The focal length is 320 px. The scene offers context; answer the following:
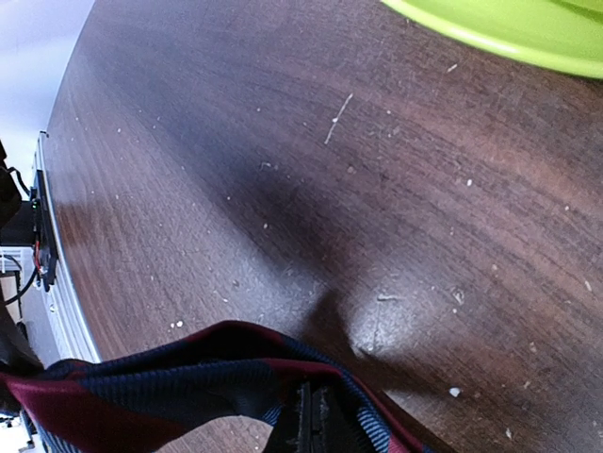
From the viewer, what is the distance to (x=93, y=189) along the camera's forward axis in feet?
0.710

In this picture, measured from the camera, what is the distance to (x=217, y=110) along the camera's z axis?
0.132 m

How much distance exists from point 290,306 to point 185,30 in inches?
6.40

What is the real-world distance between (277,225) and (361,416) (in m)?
0.069

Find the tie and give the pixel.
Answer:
(141, 382)

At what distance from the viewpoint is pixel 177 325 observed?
0.470ft

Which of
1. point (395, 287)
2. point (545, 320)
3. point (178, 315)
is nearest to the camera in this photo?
point (545, 320)

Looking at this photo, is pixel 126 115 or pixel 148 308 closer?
pixel 148 308

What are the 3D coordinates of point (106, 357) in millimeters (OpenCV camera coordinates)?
(-156, 104, 202)

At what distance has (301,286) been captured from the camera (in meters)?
0.104

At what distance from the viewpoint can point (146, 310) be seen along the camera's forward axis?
0.529 ft

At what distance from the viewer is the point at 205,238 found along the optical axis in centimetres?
13.2

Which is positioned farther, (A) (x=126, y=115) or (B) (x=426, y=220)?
(A) (x=126, y=115)

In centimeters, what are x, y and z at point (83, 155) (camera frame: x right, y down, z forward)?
(-20.6, -6.4, 24.1)

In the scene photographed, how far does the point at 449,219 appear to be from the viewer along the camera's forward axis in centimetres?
7.9

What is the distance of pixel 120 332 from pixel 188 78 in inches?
6.58

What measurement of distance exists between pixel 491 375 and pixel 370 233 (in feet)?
0.176

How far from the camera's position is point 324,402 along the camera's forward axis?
7.6 cm
